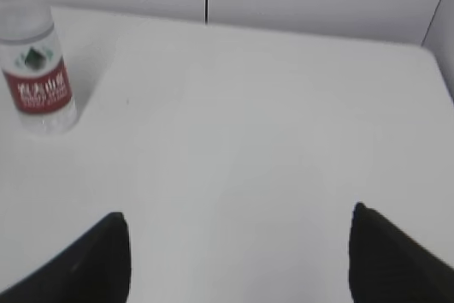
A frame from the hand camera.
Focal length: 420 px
[request] Would an arrow drawn from the gripper pointing away from the bottle at (19, 26) aim to the left or right?
[reply] right
[request] If this photo were printed as a transparency, would the bottle at (19, 26) appear on the right or left when viewed face-up?
[reply] left
